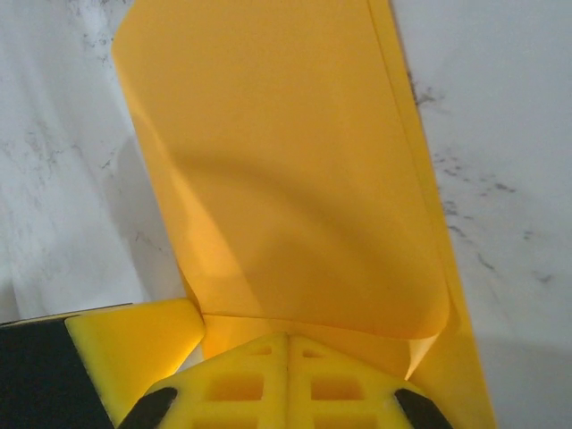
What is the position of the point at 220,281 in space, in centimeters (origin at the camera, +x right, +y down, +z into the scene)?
(-2.1, 2.0, 11.2)

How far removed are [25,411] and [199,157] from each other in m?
0.08

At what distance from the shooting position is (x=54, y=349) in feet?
0.32

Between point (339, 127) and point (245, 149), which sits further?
point (245, 149)

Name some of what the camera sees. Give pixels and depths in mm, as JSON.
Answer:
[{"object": "sheet", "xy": [286, 179], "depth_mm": 82}]

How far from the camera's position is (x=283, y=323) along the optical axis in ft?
0.31

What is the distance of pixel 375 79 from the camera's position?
0.06 metres

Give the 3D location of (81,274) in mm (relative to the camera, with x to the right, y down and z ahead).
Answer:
(-135, 38, 232)

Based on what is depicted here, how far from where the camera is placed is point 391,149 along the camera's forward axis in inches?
2.51

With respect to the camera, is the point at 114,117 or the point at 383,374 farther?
the point at 114,117

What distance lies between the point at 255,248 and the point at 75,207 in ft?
0.55

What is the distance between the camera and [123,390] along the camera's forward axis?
0.10 metres

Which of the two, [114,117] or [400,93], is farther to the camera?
[114,117]

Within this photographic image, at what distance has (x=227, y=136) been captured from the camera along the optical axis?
9.5 cm

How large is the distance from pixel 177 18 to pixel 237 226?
0.205 ft

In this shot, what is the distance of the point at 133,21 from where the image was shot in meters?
0.12

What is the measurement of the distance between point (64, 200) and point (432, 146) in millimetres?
238

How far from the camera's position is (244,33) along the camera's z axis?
0.08 metres
